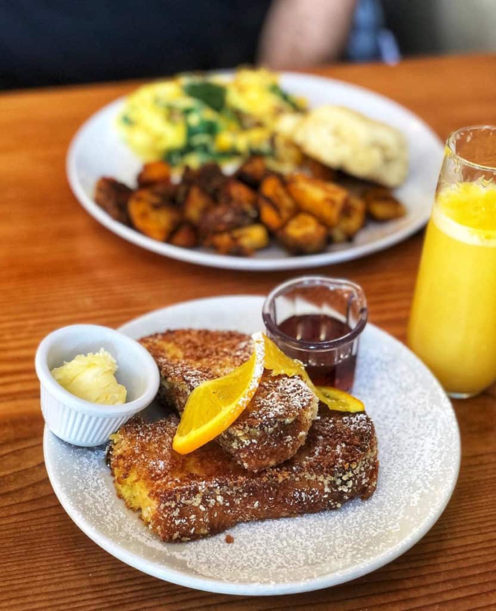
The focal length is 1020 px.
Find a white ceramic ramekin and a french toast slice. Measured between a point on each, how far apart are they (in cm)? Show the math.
White ceramic ramekin: at (87, 412), depth ≈ 51.6 cm
French toast slice: at (235, 487), depth ≈ 51.0 cm
Difference across the image ≈ 8.3 cm
Depth difference = 51.6 - 51.0 = 0.6 cm
Straight-line distance = √(difference across the image² + depth difference²) = √(8.3² + 0.6²) = 8.3 cm
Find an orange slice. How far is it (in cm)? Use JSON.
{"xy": [219, 402], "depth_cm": 51.4}
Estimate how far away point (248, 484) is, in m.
0.511
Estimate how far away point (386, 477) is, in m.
0.547
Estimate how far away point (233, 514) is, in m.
0.512
